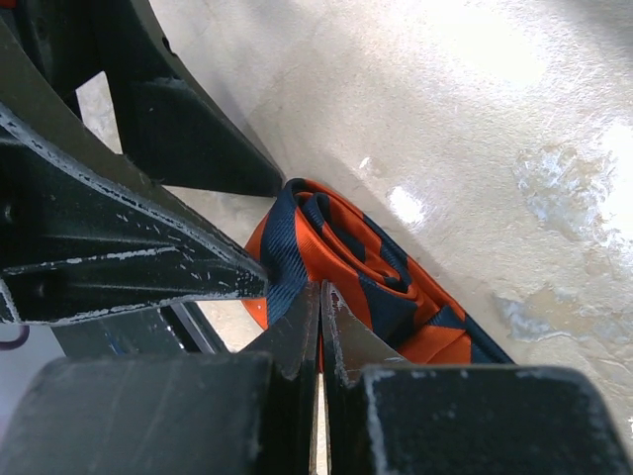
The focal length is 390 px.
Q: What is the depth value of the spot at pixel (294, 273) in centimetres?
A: 15.0 centimeters.
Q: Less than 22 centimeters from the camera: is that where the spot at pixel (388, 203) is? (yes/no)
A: Yes.
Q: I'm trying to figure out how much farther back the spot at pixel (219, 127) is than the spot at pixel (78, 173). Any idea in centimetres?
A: 7.5 centimeters.
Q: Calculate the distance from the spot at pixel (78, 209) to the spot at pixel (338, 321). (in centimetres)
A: 8.3 centimeters.
